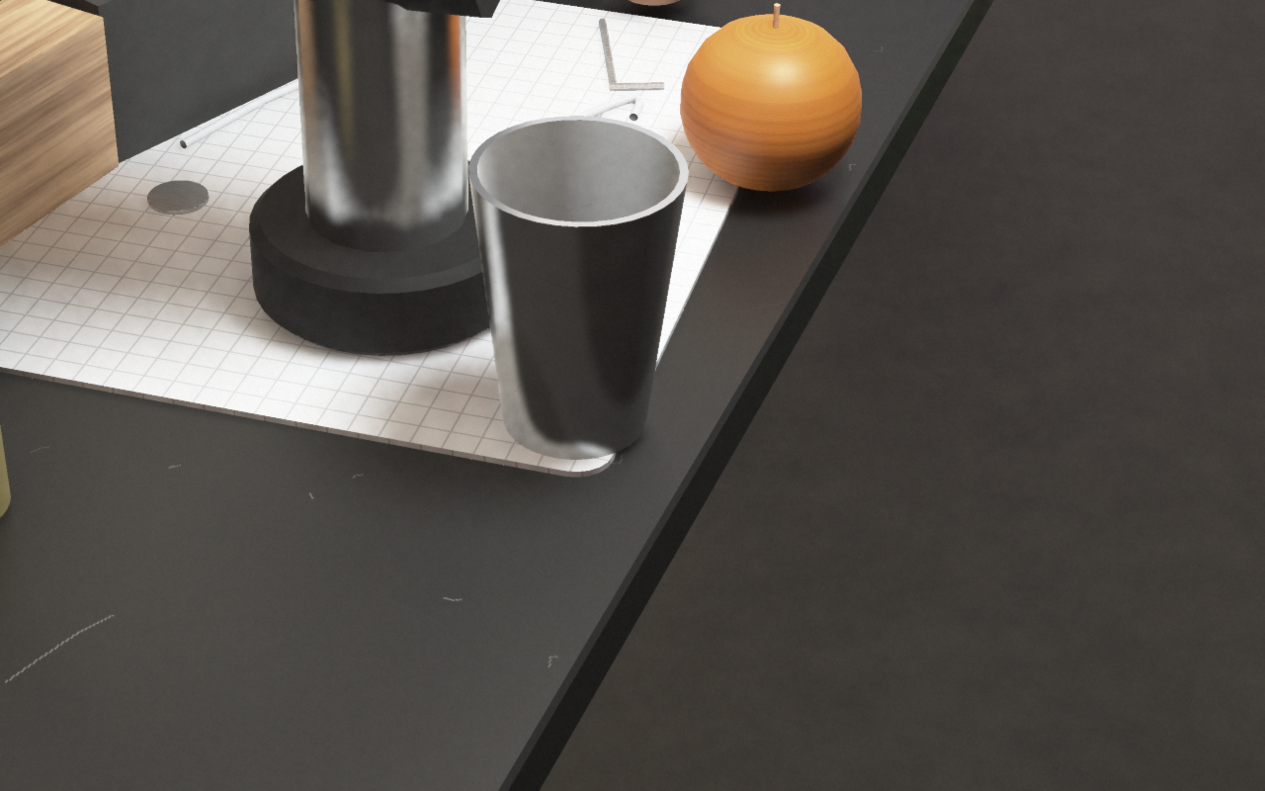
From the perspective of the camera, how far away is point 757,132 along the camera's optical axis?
1.026 metres

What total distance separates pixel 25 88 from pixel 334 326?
0.168 m

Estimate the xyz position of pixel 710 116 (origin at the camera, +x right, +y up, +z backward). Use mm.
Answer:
(32, 115, -1034)

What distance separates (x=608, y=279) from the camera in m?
0.857

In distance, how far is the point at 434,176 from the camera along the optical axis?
946 mm

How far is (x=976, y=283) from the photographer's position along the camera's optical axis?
2.542 m

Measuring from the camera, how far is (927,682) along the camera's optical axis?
2.045 m

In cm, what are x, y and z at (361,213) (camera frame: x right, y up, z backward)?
(-10.2, 6.9, -94.7)

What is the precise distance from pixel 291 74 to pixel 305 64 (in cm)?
21.5

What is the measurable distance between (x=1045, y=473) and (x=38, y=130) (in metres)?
1.419

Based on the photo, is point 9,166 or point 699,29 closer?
point 9,166

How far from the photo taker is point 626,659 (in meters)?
2.059

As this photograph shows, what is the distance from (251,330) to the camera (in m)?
0.973

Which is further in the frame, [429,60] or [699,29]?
[699,29]

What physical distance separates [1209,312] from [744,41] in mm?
1568

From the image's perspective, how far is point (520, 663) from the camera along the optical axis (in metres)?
0.822

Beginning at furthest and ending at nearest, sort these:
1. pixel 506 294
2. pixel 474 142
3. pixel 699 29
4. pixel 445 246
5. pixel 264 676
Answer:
pixel 699 29
pixel 474 142
pixel 445 246
pixel 506 294
pixel 264 676
